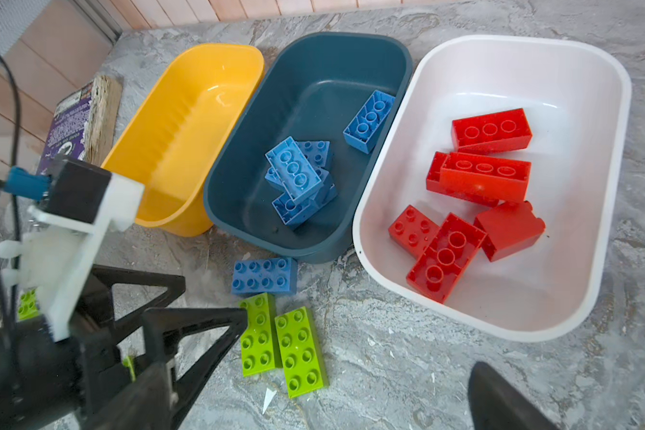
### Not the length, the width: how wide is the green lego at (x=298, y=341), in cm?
About 3 cm

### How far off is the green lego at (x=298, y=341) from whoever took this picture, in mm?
About 283 mm

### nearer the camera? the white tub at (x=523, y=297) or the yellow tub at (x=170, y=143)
The white tub

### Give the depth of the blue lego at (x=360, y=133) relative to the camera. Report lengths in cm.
About 35 cm

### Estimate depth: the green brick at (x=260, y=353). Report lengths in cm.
About 29 cm

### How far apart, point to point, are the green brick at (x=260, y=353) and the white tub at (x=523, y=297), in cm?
About 23 cm

